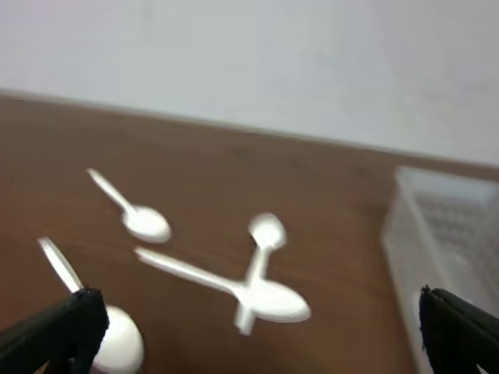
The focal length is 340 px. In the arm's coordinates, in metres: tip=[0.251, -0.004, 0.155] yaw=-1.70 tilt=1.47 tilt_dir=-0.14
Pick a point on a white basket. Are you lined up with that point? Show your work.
White basket: pixel (472, 244)
Going straight down, the gripper lands: below the picture
Error right in the picture ≈ 0.267 m
Error up in the picture ≈ 0.227 m
Picture right, in the arm's axes = (cos(yaw), sin(yaw)) = (cos(-1.70), sin(-1.70)) = (-0.129, -0.992)
Picture up, in the arm's axes = (-sin(yaw), cos(yaw)) = (0.992, -0.129)
Move = error right × picture right + error up × picture up = 0.267 × (-0.129, -0.992) + 0.227 × (0.992, -0.129) = (0.191, -0.294) m
Target = tip + move = (0.251, -0.004) + (0.191, -0.294) = (0.442, -0.298) m
Length of the move = √(0.191² + (-0.294)²) = 0.351 m
Lined up (within 0.02 m)? 0.351 ≥ 0.02, so no
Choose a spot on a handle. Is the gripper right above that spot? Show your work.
Handle: pixel (165, 263)
Going straight down, the gripper lands: below the picture
Error right in the picture ≈ -0.064 m
Error up in the picture ≈ 0.167 m
Picture right, in the arm's axes = (cos(yaw), sin(yaw)) = (cos(-1.70), sin(-1.70)) = (-0.129, -0.992)
Picture up, in the arm's axes = (-sin(yaw), cos(yaw)) = (0.992, -0.129)
Move = error right × picture right + error up × picture up = -0.064 × (-0.129, -0.992) + 0.167 × (0.992, -0.129) = (0.174, 0.042) m
Target = tip + move = (0.251, -0.004) + (0.174, 0.042) = (0.425, 0.038) m
Length of the move = √(0.174² + 0.042²) = 0.179 m
Lined up (within 0.02 m)? 0.179 ≥ 0.02, so no
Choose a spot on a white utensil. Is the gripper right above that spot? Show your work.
White utensil: pixel (147, 224)
Going straight down, the gripper lands: below the picture
Error right in the picture ≈ -0.093 m
Error up in the picture ≈ 0.211 m
Picture right, in the arm's axes = (cos(yaw), sin(yaw)) = (cos(-1.70), sin(-1.70)) = (-0.129, -0.992)
Picture up, in the arm's axes = (-sin(yaw), cos(yaw)) = (0.992, -0.129)
Move = error right × picture right + error up × picture up = -0.093 × (-0.129, -0.992) + 0.211 × (0.992, -0.129) = (0.221, 0.065) m
Target = tip + move = (0.251, -0.004) + (0.221, 0.065) = (0.472, 0.061) m
Length of the move = √(0.221² + 0.065²) = 0.230 m
Lined up (within 0.02 m)? 0.230 ≥ 0.02, so no
